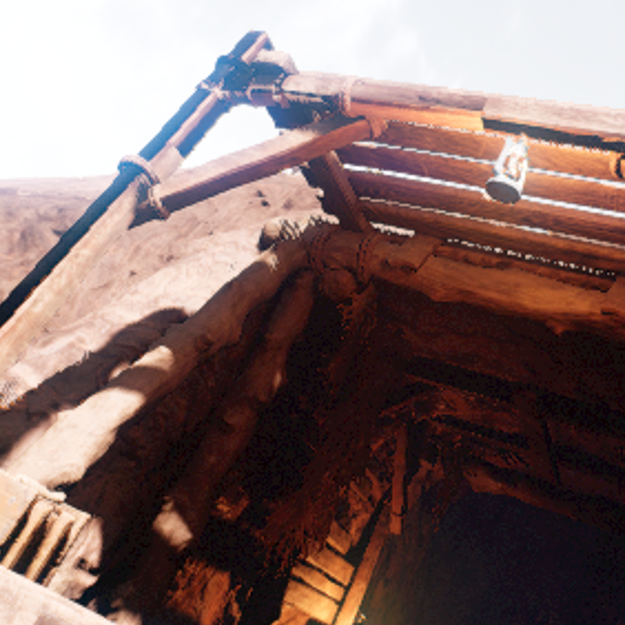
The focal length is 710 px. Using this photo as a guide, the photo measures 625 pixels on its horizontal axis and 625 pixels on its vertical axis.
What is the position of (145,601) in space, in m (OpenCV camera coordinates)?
(-1.25, 2.26, 6.81)

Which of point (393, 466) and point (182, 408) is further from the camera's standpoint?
point (393, 466)

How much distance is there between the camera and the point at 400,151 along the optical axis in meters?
6.13

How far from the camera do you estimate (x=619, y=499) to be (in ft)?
37.3

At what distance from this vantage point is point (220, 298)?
22.7 feet

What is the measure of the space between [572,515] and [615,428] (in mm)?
2600

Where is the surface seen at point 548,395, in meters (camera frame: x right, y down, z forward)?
(2.88, 1.00, 8.58)

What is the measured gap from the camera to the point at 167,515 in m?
7.01

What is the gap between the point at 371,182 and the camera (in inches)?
266

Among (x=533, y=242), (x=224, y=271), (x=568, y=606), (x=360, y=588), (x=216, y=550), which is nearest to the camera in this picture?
(x=533, y=242)

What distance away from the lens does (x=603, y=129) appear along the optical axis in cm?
423

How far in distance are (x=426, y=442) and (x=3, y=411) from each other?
6.62 metres

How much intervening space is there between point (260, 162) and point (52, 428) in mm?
2413

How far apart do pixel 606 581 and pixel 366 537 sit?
744 cm

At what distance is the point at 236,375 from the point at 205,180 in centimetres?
266

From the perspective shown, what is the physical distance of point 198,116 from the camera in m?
5.77

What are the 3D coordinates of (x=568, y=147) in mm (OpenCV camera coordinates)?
(1938, -1232, 5024)

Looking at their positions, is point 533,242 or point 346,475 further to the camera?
point 346,475

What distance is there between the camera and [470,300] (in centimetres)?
670

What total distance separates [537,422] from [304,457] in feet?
9.62

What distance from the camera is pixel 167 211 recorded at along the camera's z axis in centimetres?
571

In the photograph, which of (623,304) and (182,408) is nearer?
(623,304)

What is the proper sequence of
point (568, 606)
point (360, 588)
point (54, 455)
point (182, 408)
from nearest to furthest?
point (54, 455) → point (182, 408) → point (360, 588) → point (568, 606)
